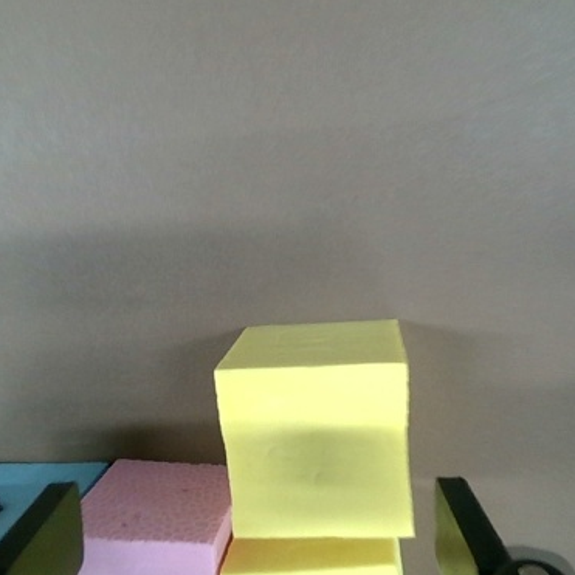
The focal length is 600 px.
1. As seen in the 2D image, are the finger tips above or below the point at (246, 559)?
above
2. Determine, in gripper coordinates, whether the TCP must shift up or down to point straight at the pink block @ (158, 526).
down
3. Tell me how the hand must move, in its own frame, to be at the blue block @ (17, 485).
10.5 centimetres to the left, 3.8 centimetres down, 8.0 centimetres forward
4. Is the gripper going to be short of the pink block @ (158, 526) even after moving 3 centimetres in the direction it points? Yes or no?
yes
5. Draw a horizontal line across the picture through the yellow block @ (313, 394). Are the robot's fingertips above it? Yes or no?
no
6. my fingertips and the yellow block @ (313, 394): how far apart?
3.5 centimetres
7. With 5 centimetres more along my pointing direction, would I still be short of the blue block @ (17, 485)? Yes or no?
yes
